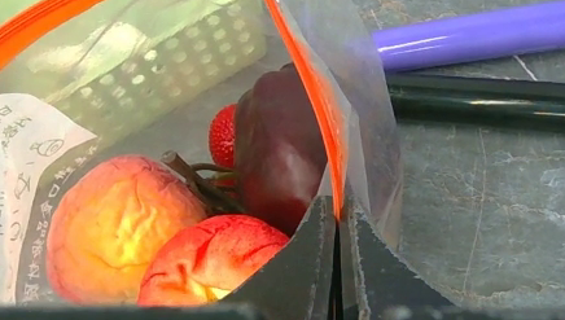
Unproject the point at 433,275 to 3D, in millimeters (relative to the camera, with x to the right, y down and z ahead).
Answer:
(93, 70, 336)

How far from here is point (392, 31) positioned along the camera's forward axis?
38.0 centimetres

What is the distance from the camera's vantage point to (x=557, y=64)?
379 mm

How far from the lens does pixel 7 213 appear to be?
0.208m

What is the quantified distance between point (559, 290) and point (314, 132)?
20.5 cm

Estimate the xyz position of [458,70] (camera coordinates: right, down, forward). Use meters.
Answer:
(0.126, -0.064, 0.388)

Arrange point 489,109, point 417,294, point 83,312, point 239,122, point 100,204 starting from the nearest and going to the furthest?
point 83,312 < point 417,294 < point 100,204 < point 239,122 < point 489,109

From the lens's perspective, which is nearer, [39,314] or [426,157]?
[39,314]

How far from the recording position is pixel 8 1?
479 mm

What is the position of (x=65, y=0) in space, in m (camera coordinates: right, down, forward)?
(-0.058, -0.044, 0.158)

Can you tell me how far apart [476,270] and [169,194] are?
7.82 inches

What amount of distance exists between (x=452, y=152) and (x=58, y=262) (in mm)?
248

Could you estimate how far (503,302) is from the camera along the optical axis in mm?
323

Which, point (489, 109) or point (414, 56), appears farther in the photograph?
point (414, 56)

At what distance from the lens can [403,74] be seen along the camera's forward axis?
0.367 m

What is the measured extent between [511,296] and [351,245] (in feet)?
0.845

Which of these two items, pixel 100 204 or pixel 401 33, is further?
pixel 401 33

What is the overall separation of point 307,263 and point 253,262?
9.1 centimetres

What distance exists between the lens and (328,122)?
0.429 ft

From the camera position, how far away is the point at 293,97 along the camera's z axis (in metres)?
0.226

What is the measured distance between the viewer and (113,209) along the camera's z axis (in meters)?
0.224

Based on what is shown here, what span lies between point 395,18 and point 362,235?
33.8cm

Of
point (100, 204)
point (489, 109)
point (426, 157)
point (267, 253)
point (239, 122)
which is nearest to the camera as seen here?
point (267, 253)
